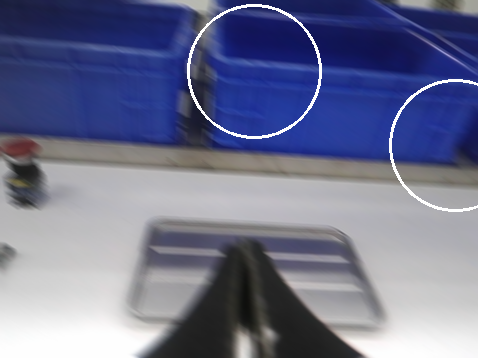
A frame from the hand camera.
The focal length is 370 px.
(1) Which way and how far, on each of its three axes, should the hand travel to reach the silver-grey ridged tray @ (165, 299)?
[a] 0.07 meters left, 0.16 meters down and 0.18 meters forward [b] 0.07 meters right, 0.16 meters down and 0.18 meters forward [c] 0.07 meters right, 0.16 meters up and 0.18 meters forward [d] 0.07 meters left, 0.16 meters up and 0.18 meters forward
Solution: [a]
